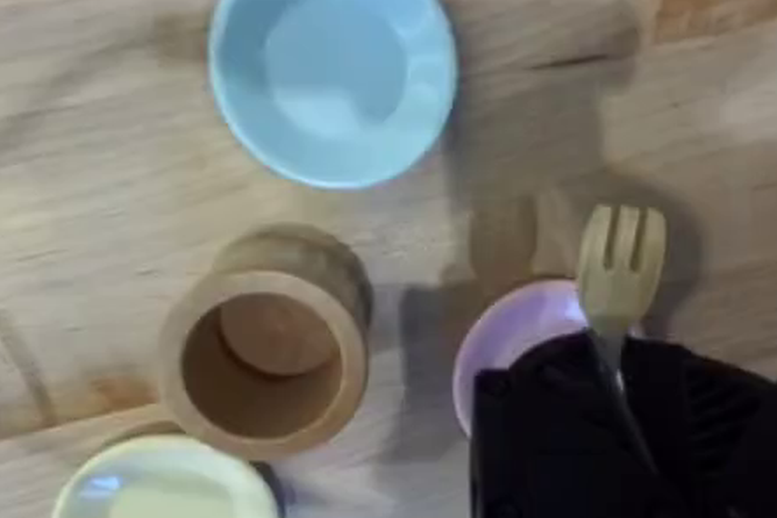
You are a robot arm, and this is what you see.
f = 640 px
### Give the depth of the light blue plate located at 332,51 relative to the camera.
Its depth is about 21.3 cm.

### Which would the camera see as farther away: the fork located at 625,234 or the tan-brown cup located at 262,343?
Looks like the tan-brown cup.

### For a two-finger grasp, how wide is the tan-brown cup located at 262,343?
5.5 cm wide.

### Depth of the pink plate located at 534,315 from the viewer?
The depth is 24.1 cm.

